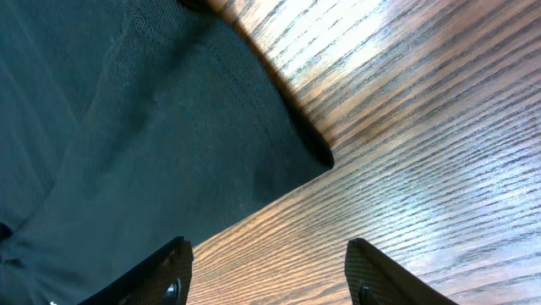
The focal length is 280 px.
Measured along the approach axis, the fingertips are short of the black fabric @ (155,143) by 81 mm.
To line the gripper up with the black fabric @ (155,143), it should move 69 mm to the left and 7 mm up.
